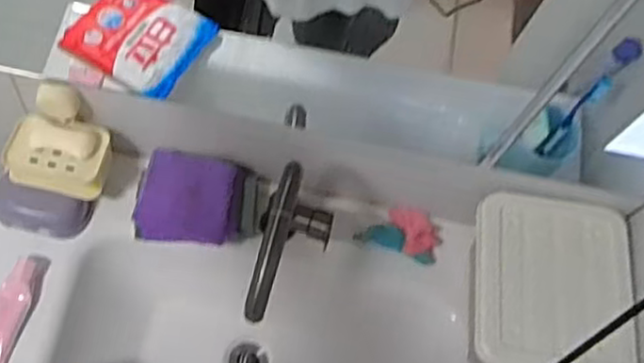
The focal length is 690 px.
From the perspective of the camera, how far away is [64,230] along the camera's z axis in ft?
2.962

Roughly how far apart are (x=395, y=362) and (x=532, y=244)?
9.93 inches

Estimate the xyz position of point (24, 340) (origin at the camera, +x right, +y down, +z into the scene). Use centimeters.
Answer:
(-38.8, 20.9, 84.6)

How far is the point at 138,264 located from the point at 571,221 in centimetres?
56.9

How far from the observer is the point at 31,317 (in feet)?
2.815

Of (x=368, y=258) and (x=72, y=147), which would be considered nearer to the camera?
(x=72, y=147)

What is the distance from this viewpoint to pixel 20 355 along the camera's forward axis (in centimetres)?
83.2

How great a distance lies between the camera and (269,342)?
1021mm

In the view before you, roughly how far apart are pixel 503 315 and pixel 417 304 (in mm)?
166

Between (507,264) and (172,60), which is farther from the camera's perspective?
(172,60)

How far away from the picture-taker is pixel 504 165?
979 mm

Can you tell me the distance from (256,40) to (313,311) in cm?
42.4

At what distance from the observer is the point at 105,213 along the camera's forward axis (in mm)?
937

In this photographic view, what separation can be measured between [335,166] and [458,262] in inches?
8.31

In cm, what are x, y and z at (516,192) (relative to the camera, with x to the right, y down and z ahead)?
(23.5, 1.5, 92.7)

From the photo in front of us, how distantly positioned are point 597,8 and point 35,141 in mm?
795

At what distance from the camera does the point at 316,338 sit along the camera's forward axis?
39.92 inches

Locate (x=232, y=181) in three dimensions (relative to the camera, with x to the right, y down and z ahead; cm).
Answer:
(-12.2, 0.0, 92.1)

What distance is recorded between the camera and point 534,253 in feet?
2.853

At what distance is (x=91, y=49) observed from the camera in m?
1.032

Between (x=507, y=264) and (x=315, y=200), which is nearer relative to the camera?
(x=507, y=264)
